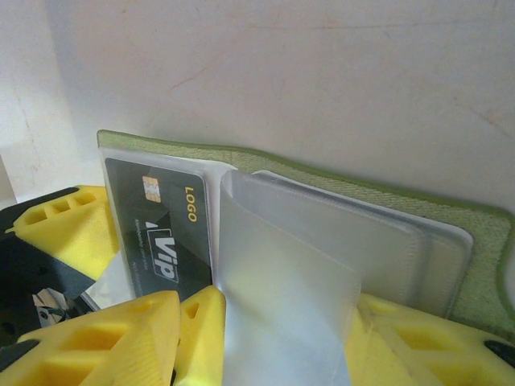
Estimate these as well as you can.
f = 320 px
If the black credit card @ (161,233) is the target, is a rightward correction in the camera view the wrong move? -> Yes.
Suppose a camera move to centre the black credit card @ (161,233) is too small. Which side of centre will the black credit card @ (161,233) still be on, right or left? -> Left.
